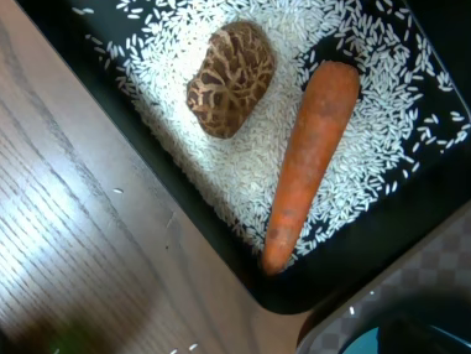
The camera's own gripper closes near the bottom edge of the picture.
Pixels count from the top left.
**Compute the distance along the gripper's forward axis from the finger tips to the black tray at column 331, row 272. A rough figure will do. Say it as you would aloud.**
fourteen centimetres

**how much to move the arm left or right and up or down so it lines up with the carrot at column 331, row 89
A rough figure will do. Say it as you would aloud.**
right: eight centimetres, then up: three centimetres

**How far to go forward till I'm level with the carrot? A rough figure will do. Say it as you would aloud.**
fifteen centimetres

